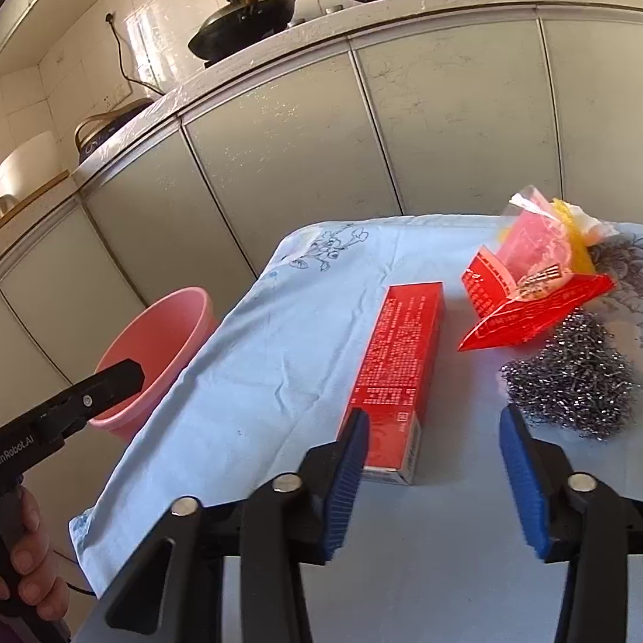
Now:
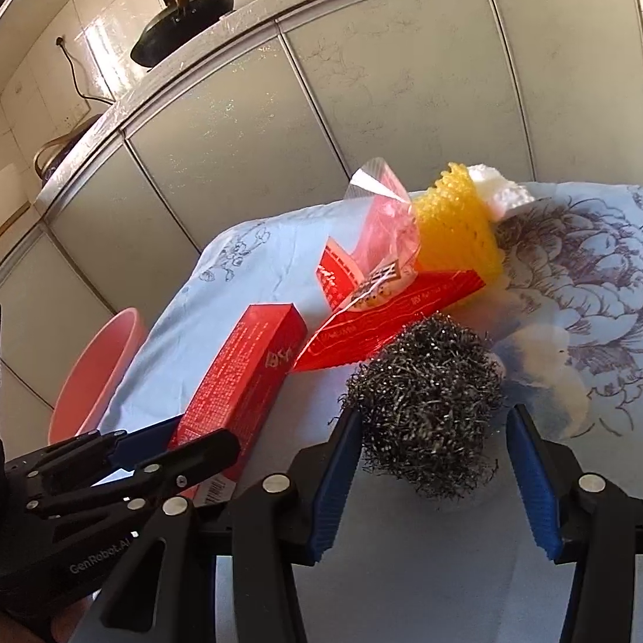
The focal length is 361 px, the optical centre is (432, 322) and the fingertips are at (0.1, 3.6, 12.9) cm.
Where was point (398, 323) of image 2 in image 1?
[550, 314]
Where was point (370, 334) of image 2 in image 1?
[527, 322]
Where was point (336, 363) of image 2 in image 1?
[496, 344]
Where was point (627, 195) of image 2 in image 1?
out of view
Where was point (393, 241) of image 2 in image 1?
[548, 249]
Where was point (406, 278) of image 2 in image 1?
[565, 278]
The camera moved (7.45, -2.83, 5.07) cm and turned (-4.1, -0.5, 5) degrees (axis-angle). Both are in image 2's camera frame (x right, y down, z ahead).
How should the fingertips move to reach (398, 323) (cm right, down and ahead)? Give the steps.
Match in image 1: (550, 314)
Lens distortion: small
Without the rotation = (550, 314) rotated by (4.1, 0.5, -5) degrees = (552, 278)
Parallax in x = 552 - 398 = 154 px
Pixels from centre = 552 - 432 = 120 px
Depth = (focal length * move right - pixels from centre * move ahead) / parallax = (361 * 7.45 - 120 * 5.07) / 154 = (2689.45 - 608.4) / 154 = 2081.05 / 154 = 13.5 cm
Right of the camera = (x - centre x) * depth / focal length = (398 - 432) * 13.5 / 361 = -1.3 cm
Down from the camera = (y - centre y) * depth / focal length = (323 - 322) * 13.5 / 361 = 0.0 cm
Offset = (right, down, depth) - fingertips = (-1.3, 0.0, 13.5) - (0.1, 3.6, 12.9) = (-1.4, -3.6, 0.6) cm
Would closing now pinch that exact spot? no
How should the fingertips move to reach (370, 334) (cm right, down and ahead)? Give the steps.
Match in image 1: (527, 322)
Lens distortion: small
Without the rotation = (527, 322) rotated by (4.1, 0.5, -5) degrees = (529, 288)
Parallax in x = 529 - 370 = 159 px
Pixels from centre = 529 - 432 = 97 px
Depth = (focal length * move right - pixels from centre * move ahead) / parallax = (361 * 7.45 - 97 * 5.07) / 159 = (2689.45 - 491.79) / 159 = 2197.66 / 159 = 13.8 cm
Right of the camera = (x - centre x) * depth / focal length = (370 - 432) * 13.8 / 361 = -2.4 cm
Down from the camera = (y - centre y) * depth / focal length = (334 - 322) * 13.8 / 361 = 0.5 cm
Offset = (right, down, depth) - fingertips = (-2.4, 0.5, 13.8) - (0.1, 3.6, 12.9) = (-2.5, -3.1, 0.9) cm
Would closing now pinch that exact spot? no
